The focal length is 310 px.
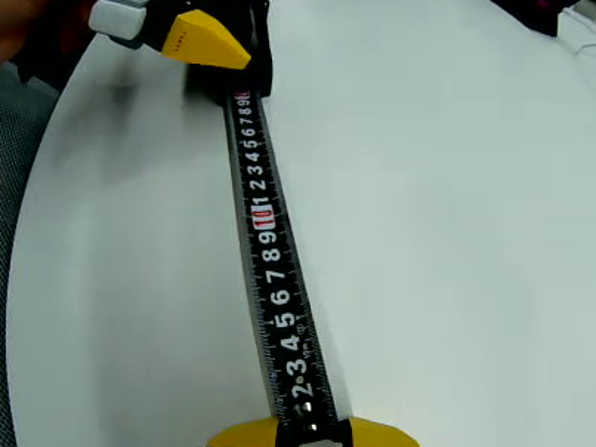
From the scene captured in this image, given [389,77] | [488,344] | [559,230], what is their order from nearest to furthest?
1. [488,344]
2. [559,230]
3. [389,77]

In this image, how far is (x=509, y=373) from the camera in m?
0.112

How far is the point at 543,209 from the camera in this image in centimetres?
14.7

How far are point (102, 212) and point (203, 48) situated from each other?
0.377 ft

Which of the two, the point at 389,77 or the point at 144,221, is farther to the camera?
the point at 389,77

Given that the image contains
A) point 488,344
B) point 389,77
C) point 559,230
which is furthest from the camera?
point 389,77

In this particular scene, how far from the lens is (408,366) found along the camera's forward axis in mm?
120

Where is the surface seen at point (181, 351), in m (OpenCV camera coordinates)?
(-0.056, 0.059, 0.131)

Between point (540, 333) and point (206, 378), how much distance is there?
0.552 feet

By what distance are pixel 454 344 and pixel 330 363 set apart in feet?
0.191

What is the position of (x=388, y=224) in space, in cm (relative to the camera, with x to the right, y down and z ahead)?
(4.4, 0.0, 15.0)

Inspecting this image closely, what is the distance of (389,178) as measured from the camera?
161 millimetres

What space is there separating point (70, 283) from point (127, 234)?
51 millimetres

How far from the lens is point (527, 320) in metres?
0.122

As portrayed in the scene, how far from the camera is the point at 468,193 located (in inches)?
6.08

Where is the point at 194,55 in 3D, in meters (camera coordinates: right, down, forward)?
(-0.060, -0.098, 0.156)

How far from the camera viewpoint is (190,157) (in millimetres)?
179

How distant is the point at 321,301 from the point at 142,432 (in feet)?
0.366

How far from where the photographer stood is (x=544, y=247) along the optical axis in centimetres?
13.7

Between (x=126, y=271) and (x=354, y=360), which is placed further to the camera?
(x=126, y=271)

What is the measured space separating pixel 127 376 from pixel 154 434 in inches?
1.26

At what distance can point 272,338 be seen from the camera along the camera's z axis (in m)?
0.110

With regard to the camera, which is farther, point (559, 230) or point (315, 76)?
point (315, 76)
